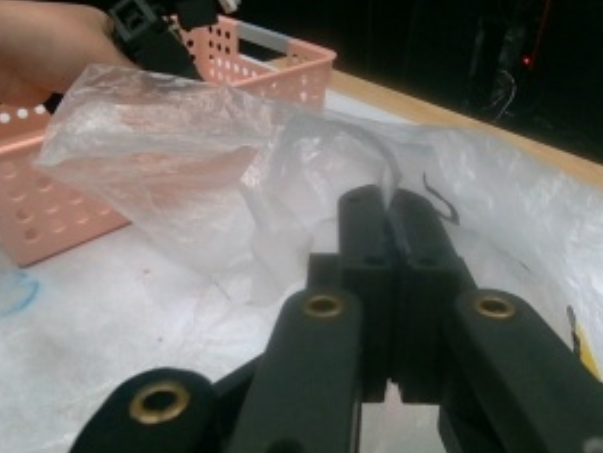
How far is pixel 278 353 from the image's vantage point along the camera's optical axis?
2.45 inches

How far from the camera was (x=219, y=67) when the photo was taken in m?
0.541

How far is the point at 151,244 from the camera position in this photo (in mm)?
338

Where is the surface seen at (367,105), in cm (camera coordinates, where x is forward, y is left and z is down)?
(57.0, -7.8, -14.1)

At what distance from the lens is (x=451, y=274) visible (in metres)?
0.078

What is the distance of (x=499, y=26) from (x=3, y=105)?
1.757 m

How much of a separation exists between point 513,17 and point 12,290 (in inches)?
75.05

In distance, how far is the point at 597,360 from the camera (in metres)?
0.242

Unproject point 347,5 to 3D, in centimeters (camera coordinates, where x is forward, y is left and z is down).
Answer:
(137.3, -13.0, -62.4)

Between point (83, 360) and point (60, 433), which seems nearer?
point (60, 433)

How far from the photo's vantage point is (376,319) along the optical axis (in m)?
0.082

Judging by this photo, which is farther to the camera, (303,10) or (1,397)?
(303,10)

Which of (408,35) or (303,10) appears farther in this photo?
(408,35)

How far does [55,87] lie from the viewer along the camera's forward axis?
13.85 inches

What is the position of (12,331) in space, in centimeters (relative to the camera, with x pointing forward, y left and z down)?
(28.0, 15.5, 5.6)

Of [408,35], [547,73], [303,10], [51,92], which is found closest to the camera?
[51,92]

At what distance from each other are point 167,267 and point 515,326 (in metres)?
0.278

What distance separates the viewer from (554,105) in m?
1.762

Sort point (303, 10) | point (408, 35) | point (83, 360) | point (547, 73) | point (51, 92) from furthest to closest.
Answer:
point (547, 73) → point (408, 35) → point (303, 10) → point (51, 92) → point (83, 360)

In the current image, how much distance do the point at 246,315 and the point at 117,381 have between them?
7.3cm

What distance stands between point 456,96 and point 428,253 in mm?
1766

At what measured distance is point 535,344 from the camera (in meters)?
0.061
